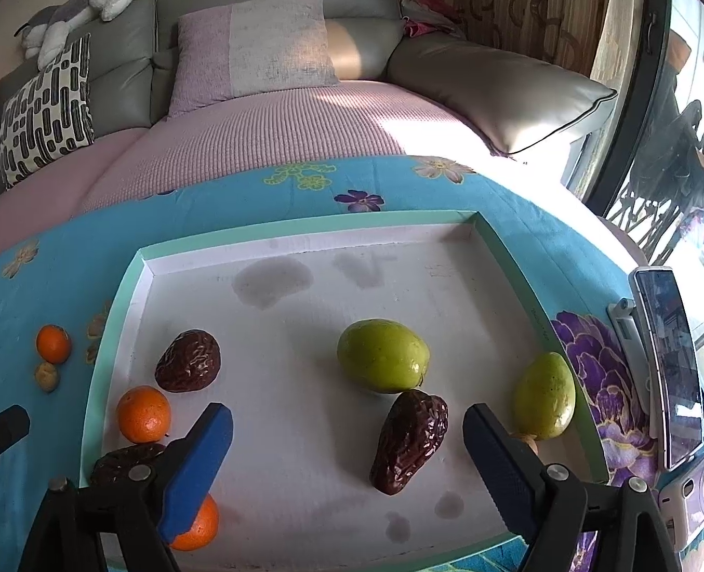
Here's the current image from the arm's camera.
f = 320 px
Estimate the distance between the camera and the spot at <424, 122>. I need it in millimeters. Tell me briefly.
Answer: About 478 mm.
Quick one: the spot at <563, 290> nearer the lens than the spot at <308, 355>? Return a boolean.
Answer: false
Work out how far the spot at <424, 122> is from the spot at <160, 164>. I need it in millimeters. Answer in a sentence.
Answer: I'd say 426 mm.
At what distance from the camera does the spot at <488, 235> appear, in millimeters? Tell me briefly.
Answer: Roughly 243 mm from the viewpoint.
